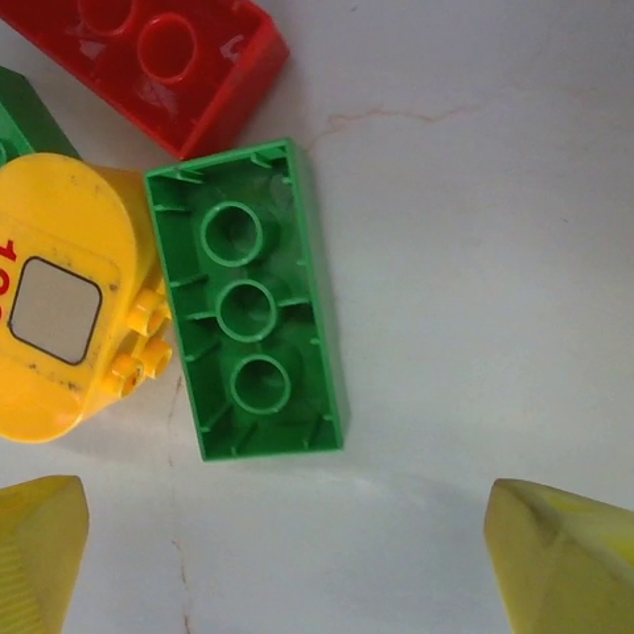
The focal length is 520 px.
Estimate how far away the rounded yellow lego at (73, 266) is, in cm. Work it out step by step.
Real size: about 6.0 cm
Edges: (34, 442), (96, 167)
Size in the image = sqrt((96 - 34)^2 + (442 - 167)^2) = 282 px
Distance from the camera = focal length * real size / size in the image = 520 * 6.0 / 282 = 11.1 cm
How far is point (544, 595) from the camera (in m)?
0.075
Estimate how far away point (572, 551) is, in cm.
6.9
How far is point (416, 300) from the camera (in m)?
0.120
